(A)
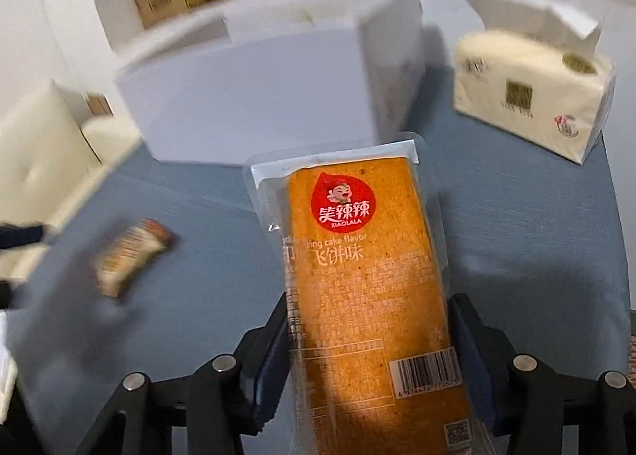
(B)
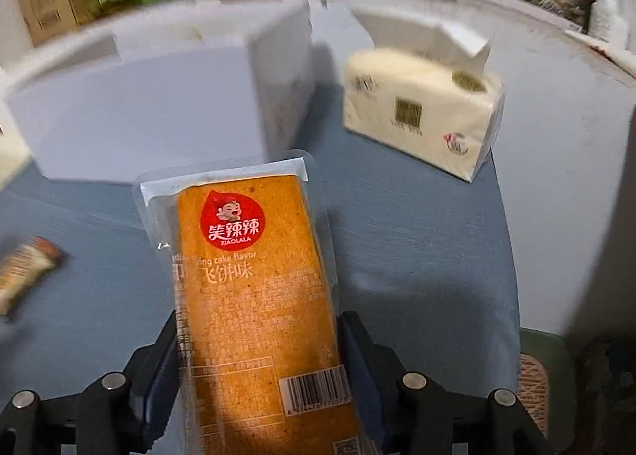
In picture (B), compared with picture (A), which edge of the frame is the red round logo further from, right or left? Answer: right
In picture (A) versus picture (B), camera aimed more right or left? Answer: left
